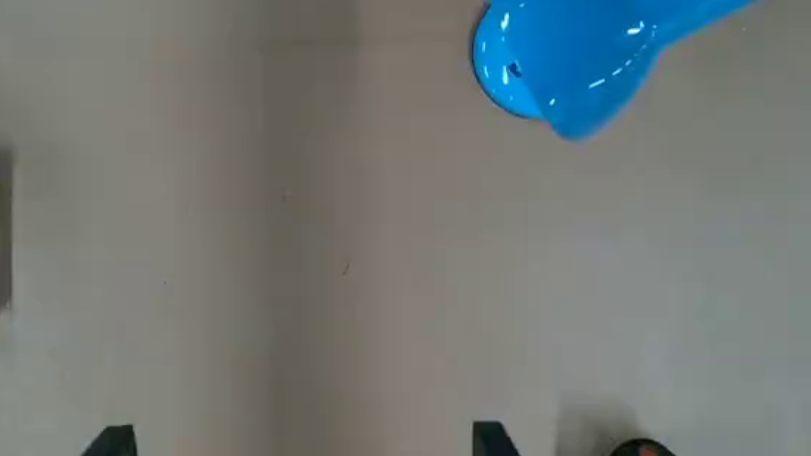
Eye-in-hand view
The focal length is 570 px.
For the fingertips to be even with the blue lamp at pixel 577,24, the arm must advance 14.6 centimeters.
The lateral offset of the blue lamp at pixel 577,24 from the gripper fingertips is 12.6 centimeters right.
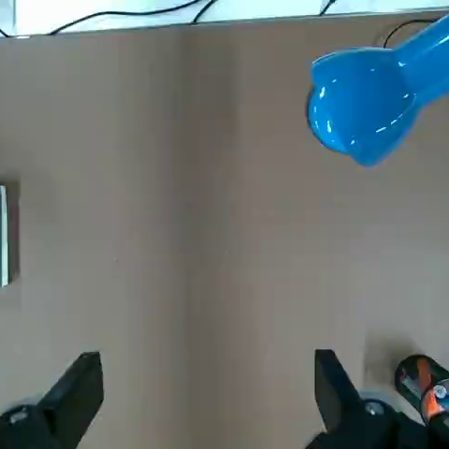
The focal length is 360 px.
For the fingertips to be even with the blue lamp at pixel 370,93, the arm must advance 15.0 centimeters.
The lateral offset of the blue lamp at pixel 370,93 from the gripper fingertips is 11.9 centimeters right.
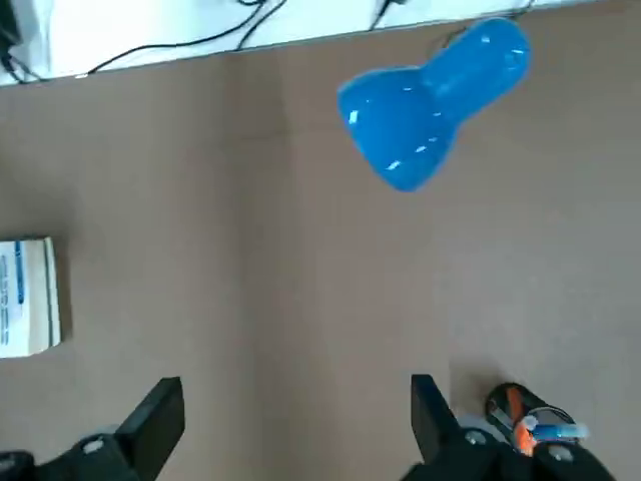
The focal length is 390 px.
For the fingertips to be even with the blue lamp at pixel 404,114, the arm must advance 15.0 centimeters.
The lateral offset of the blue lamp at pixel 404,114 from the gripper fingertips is 6.9 centimeters right.
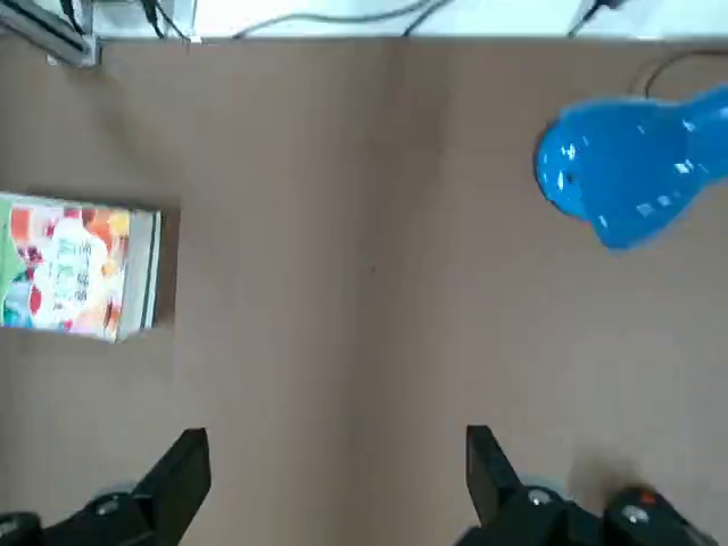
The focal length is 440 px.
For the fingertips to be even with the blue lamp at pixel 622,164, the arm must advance 12.5 centimeters.
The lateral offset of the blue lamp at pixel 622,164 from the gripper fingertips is 16.5 centimeters right.
